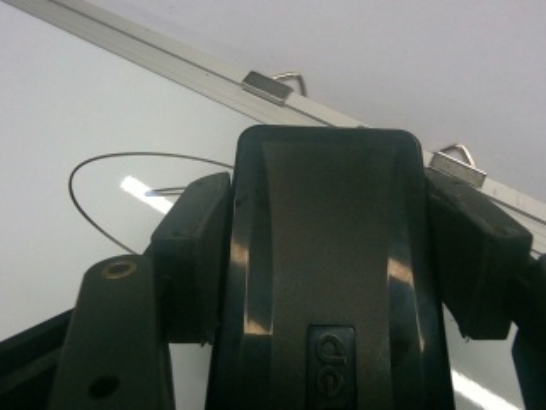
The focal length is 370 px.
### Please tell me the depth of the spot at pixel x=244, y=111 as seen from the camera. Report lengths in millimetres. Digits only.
138

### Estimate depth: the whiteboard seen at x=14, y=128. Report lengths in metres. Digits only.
0.142

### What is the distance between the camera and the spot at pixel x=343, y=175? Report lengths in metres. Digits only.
0.087

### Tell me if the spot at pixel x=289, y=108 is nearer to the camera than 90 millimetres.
No

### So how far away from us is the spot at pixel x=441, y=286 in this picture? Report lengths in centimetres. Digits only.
8.0

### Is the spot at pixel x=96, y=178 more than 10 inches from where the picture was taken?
No

